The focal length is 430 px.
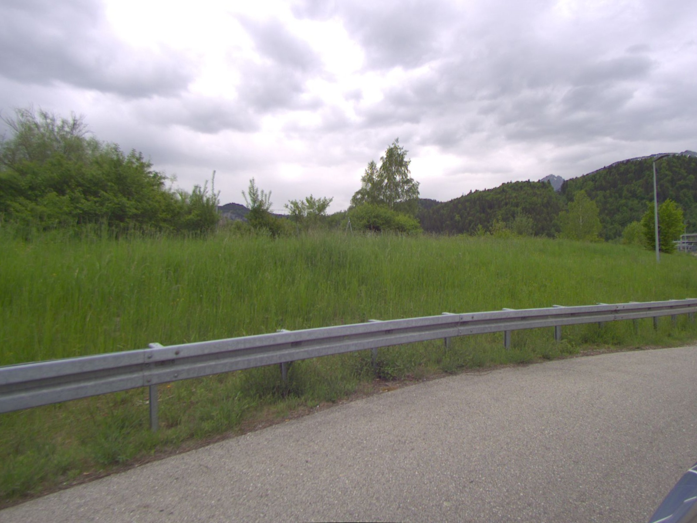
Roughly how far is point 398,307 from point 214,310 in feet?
11.7

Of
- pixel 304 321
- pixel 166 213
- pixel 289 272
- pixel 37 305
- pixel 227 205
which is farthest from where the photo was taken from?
pixel 227 205

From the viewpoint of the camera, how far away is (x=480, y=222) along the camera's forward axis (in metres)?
41.0

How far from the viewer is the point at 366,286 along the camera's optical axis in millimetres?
9166

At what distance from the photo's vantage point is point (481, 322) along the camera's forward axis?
6.23 m

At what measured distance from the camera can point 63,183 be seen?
11879 millimetres

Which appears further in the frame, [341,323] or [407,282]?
[407,282]

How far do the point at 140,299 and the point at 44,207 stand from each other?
563 cm

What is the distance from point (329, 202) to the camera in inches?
738

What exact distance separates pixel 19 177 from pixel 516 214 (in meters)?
38.1

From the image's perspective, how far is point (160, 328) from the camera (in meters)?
6.24

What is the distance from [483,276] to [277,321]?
6.38 meters

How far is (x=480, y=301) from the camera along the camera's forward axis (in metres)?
9.49

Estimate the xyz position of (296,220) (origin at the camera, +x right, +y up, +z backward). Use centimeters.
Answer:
(-218, 166, -1805)

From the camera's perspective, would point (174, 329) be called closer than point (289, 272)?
Yes

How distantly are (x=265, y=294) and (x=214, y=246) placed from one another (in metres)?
2.37

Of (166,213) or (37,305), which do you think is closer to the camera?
(37,305)

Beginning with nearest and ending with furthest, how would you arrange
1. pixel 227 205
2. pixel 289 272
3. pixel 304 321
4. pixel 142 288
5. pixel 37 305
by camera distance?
pixel 37 305, pixel 142 288, pixel 304 321, pixel 289 272, pixel 227 205

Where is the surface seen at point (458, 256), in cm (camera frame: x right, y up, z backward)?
(336, 15, -1309)

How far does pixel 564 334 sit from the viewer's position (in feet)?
25.6

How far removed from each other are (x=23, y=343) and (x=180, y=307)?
194 cm

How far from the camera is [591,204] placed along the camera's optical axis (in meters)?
57.0

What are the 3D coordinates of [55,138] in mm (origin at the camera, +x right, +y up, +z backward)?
(-8960, 3610, -13346)
